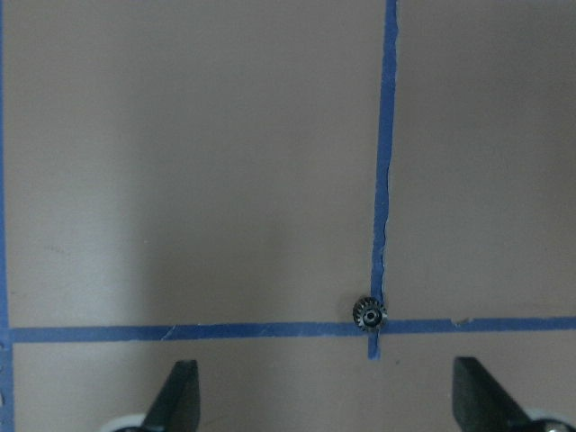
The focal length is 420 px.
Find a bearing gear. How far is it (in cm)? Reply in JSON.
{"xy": [369, 312], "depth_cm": 28.4}
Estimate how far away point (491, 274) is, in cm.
29.0
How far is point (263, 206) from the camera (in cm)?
26.9
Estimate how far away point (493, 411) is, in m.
0.107
